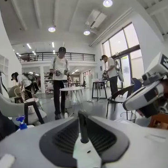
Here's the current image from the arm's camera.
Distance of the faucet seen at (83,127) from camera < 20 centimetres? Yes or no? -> No
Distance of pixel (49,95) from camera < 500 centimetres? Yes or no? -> Yes
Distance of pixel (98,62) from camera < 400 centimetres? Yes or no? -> No
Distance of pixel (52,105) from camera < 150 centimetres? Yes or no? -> No
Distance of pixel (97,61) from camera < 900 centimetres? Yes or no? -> Yes
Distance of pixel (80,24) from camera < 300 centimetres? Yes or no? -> No
